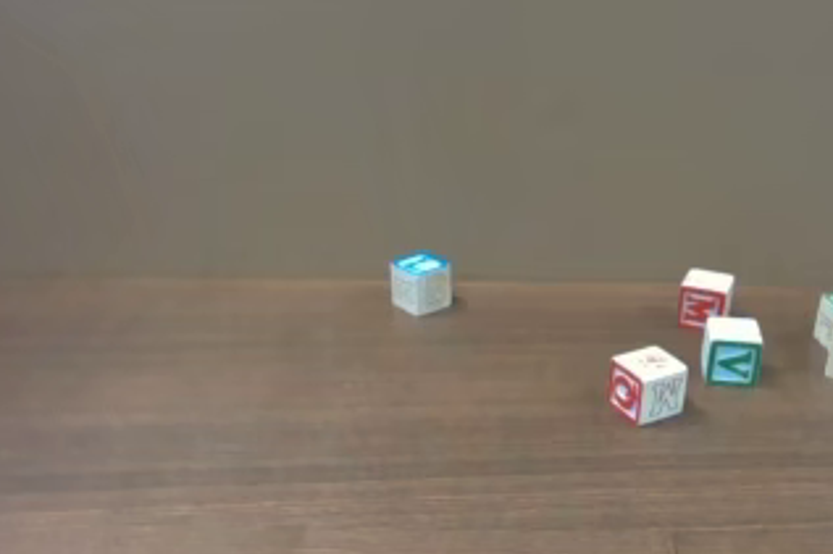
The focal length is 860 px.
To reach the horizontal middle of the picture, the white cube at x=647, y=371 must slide left.
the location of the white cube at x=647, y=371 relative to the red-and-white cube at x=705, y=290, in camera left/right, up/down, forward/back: 5.2cm left, 5.3cm down and 9.6cm back
